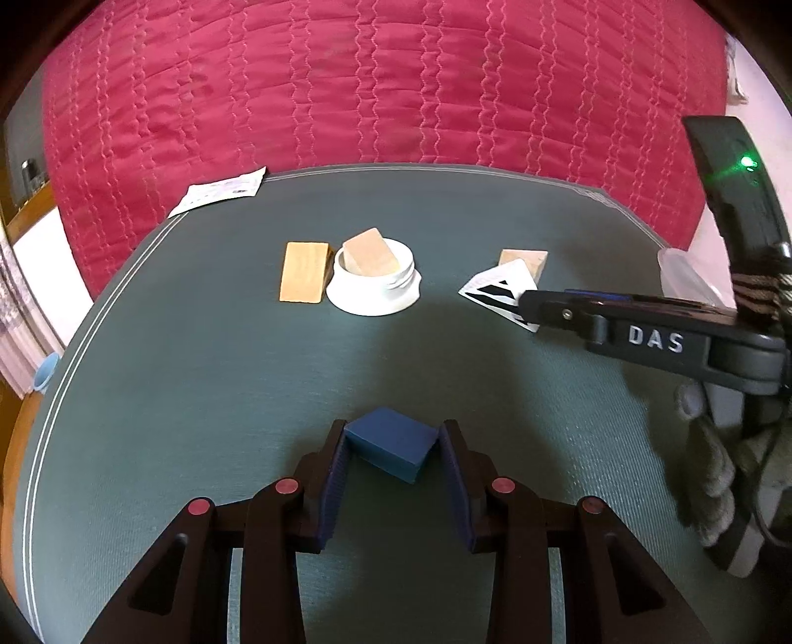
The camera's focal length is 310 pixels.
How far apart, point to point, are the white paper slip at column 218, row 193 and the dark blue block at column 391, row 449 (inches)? 17.5 in.
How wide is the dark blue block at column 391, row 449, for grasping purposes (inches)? 1.2 in.
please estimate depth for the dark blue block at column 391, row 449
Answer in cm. 10.5 cm.
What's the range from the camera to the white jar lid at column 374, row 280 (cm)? 17.8 cm.
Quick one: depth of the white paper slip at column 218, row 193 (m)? 0.349 m.
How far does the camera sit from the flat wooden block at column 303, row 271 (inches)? 7.5 in.
